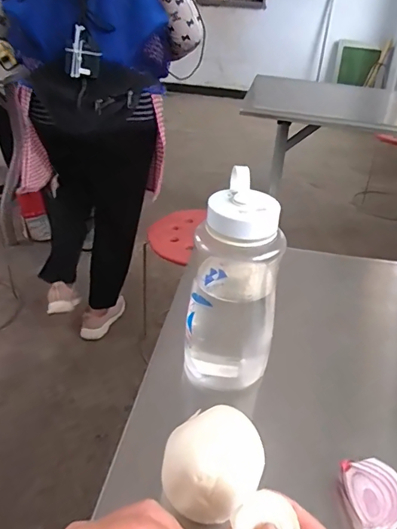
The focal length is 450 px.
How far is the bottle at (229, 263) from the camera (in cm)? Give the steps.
Edge pixels: (246, 166), (219, 389)
Real span ≈ 23.5 cm
Span in pixels = √((246 − 219)² + (389 − 166)²) = 225 px
Depth = focal length × real span / span in pixels = 450 × 23.5 / 225 = 47.0 cm
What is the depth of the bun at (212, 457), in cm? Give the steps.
Edge pixels: (212, 406), (212, 524)
Real span ≈ 9.7 cm
Span in pixels = 524 − 406 = 118 px
Depth = focal length × real span / span in pixels = 450 × 9.7 / 118 = 37.0 cm
